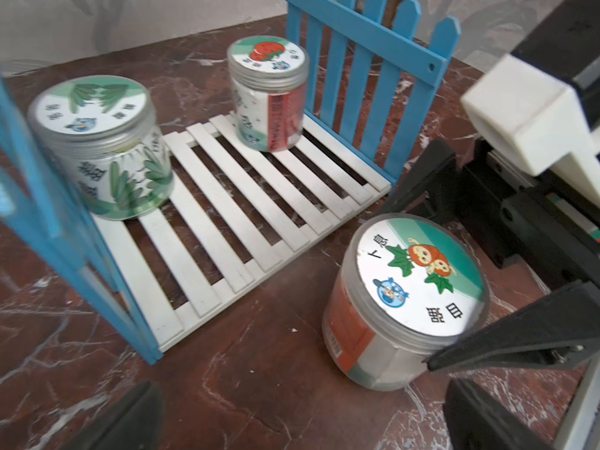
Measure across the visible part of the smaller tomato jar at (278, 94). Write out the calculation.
Actual span ≈ 7.5 cm
Endpoints: (232, 94), (304, 94)
Span in the image = 304 - 232 = 72 px
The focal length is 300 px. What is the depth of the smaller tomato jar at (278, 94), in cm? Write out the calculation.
Depth = focal length * actual span / span in the image = 300 * 7.5 / 72 = 31.2 cm
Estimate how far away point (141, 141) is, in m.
0.237
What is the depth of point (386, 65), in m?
0.281
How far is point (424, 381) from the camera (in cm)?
23.4
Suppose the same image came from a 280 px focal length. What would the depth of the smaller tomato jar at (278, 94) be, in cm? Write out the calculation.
Depth = focal length * actual span / span in the image = 280 * 7.5 / 72 = 29.2 cm
